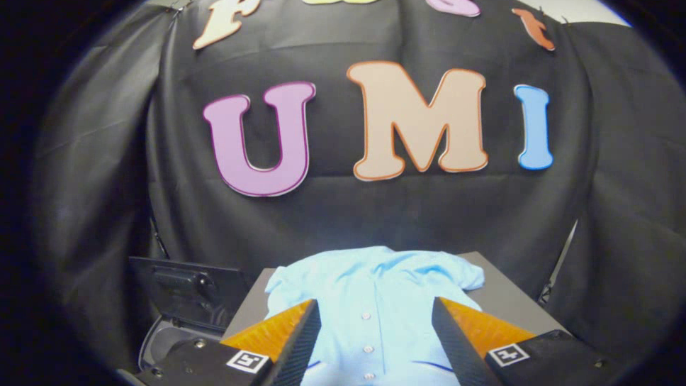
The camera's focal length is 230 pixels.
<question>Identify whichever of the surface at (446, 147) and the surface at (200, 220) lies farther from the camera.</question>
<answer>The surface at (200, 220).</answer>
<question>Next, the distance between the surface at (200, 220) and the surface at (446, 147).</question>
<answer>71.8 centimeters.</answer>
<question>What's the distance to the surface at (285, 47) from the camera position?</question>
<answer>44.6 centimeters.</answer>
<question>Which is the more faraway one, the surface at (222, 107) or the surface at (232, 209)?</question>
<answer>The surface at (232, 209).</answer>
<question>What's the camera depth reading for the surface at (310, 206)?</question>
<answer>56.8 centimeters.</answer>
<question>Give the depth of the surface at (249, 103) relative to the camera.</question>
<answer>49.1 centimeters.</answer>
